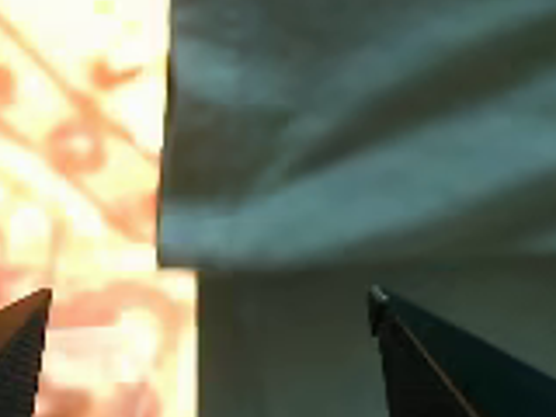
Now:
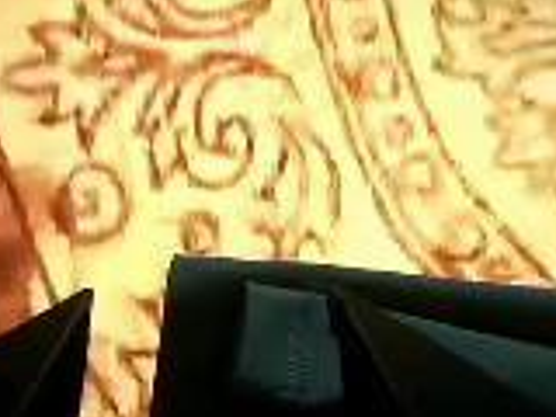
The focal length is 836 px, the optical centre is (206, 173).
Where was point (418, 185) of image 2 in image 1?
out of view
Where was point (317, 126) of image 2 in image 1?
out of view
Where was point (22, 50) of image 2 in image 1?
out of view
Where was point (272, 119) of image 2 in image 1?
out of view
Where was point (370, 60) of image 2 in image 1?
out of view
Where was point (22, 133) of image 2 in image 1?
out of view
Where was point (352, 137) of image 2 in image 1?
out of view
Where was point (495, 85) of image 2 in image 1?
out of view
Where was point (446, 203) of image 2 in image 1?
out of view
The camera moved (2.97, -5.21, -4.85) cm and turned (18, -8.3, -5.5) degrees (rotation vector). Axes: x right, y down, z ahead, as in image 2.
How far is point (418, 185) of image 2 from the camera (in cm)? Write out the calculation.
Same point in image 1: out of view, so can't triangulate
Depth by eye ≈ 29.8 cm
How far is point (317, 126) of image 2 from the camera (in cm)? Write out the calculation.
Same point in image 1: out of view, so can't triangulate
Depth by eye ≈ 30.3 cm
